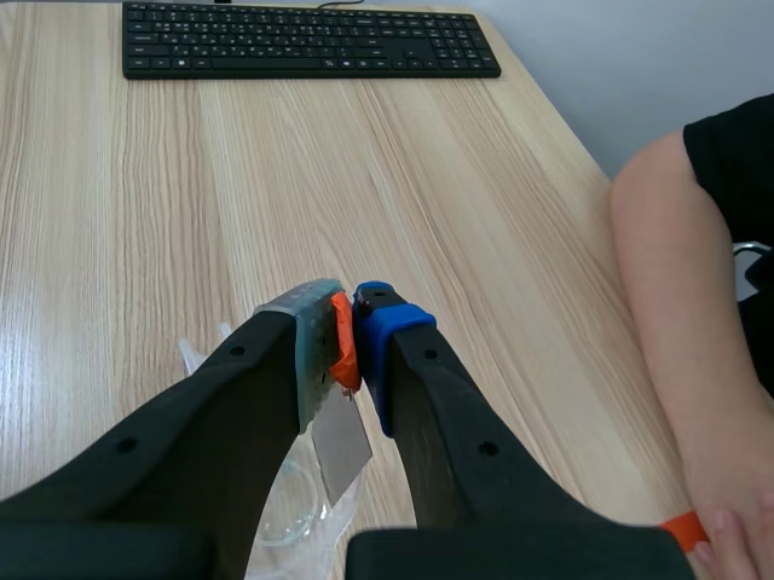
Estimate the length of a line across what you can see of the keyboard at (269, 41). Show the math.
Actual span ~ 40.7 cm
Opposite edges: (123, 41), (486, 41)
Span in pixels = 486 - 123 = 363 px
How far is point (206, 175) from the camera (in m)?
0.409
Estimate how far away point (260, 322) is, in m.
0.100
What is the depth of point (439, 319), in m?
0.368
